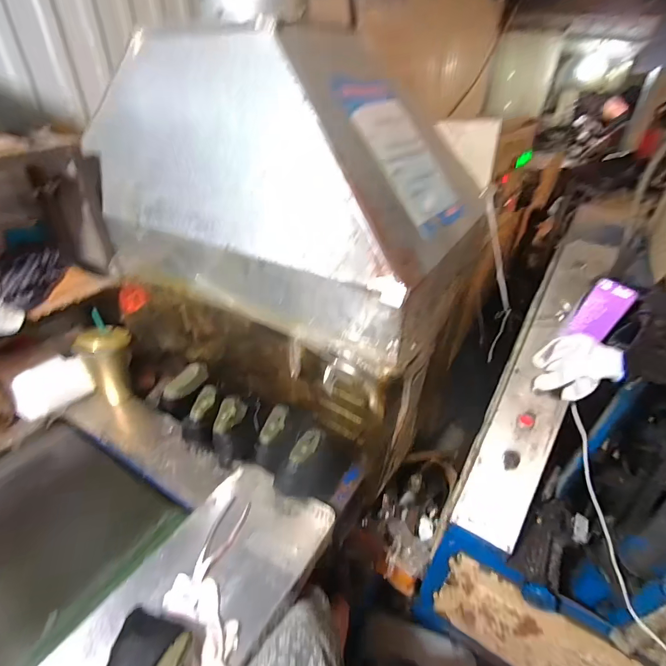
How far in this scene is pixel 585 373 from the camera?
27.71 inches

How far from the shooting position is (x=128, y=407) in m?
0.93

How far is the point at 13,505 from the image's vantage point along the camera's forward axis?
2.448 feet

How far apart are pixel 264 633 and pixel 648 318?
76.8cm

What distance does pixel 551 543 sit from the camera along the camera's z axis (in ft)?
2.71

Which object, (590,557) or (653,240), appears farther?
(653,240)

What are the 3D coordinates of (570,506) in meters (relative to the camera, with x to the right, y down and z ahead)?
(0.560, 0.413, 0.905)

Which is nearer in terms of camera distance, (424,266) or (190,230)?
(424,266)

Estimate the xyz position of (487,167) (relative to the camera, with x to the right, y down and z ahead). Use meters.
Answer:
(0.338, -0.366, 0.852)

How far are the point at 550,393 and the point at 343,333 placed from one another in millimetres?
538

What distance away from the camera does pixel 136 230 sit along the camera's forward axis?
0.77 meters

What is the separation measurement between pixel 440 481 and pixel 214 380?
0.77 m

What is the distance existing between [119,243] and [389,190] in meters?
0.62

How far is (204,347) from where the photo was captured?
3.243 ft

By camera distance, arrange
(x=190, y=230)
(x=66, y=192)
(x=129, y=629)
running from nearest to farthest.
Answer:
(x=129, y=629) < (x=190, y=230) < (x=66, y=192)

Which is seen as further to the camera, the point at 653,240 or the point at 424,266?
the point at 653,240

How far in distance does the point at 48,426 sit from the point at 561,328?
3.886 feet

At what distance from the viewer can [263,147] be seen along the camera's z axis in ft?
1.92

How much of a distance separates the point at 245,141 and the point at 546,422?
0.83 metres

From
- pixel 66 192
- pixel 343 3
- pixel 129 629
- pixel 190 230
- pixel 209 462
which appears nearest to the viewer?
pixel 129 629

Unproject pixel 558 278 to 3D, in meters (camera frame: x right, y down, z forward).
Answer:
(0.555, -0.134, 0.956)

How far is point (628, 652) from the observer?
684mm

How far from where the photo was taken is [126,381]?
0.94 meters
